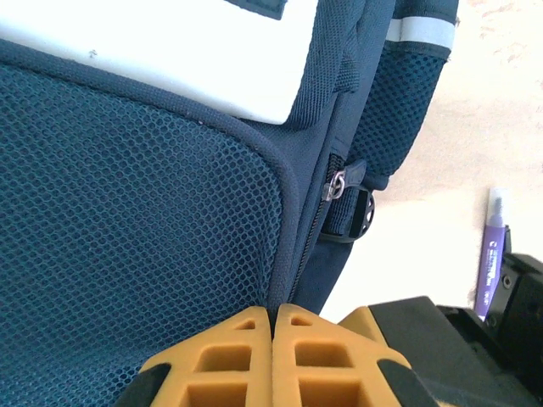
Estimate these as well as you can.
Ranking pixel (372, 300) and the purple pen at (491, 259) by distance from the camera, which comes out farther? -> the purple pen at (491, 259)
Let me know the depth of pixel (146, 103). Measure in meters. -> roughly 0.082 meters
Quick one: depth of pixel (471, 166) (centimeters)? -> roughly 28.8 centimeters
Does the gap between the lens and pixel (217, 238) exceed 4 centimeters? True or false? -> true
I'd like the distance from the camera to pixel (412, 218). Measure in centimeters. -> roughly 26.9 centimeters
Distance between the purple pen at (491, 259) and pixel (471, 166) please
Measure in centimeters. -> roughly 9.6 centimeters
